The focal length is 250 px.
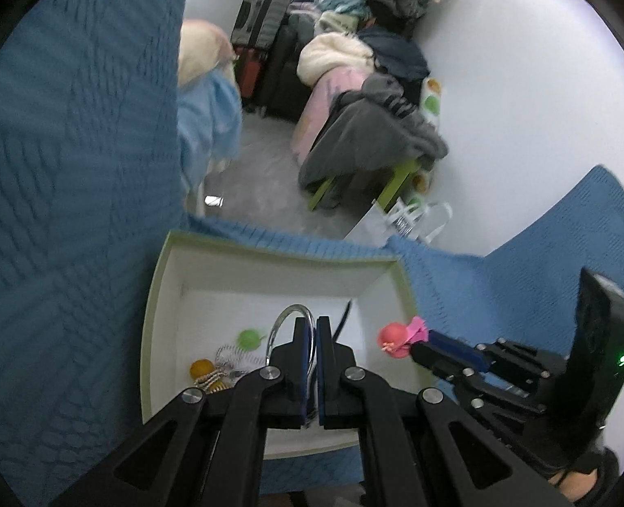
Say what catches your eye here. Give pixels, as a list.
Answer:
- thin silver bangle (287, 311)
- silver chain (209, 380)

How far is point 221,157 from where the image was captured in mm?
564

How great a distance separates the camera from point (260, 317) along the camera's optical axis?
0.945 feet

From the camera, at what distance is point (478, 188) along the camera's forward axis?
0.718 metres

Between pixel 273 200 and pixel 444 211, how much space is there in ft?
2.167

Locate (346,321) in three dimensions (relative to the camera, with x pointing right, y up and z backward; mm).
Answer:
(45, -89, -322)

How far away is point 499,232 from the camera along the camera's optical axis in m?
0.630

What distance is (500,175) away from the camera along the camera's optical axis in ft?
2.060

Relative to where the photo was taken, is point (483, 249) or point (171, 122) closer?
point (171, 122)

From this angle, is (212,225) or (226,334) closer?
(226,334)

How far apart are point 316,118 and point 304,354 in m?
1.123

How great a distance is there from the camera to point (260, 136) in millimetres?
1264

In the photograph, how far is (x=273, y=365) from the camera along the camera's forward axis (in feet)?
0.280

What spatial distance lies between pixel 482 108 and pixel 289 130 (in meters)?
1.093

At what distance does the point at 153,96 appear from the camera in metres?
0.137

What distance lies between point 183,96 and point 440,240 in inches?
36.44

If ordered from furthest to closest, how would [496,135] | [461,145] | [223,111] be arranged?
[461,145] > [496,135] > [223,111]

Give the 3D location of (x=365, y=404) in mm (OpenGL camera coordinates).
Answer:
(16, -45, -64)
